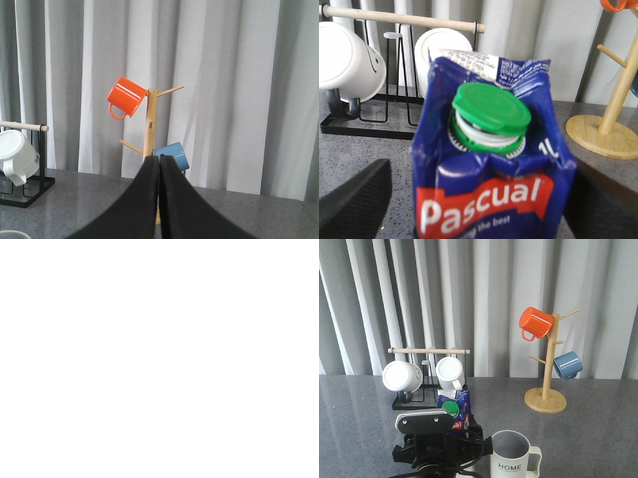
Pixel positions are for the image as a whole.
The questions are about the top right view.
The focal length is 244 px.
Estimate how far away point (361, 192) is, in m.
0.077
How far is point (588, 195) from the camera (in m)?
0.079
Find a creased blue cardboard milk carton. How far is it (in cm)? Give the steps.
Pixel: (491, 174)
Edges: (412, 144), (566, 144)
Apparent size = 566 − 412 = 154 px
Real size ≈ 4.8 cm
Depth = focal length × real size ÷ apparent size = 244 × 4.8 ÷ 154 = 7.6 cm
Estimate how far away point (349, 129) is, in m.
0.378
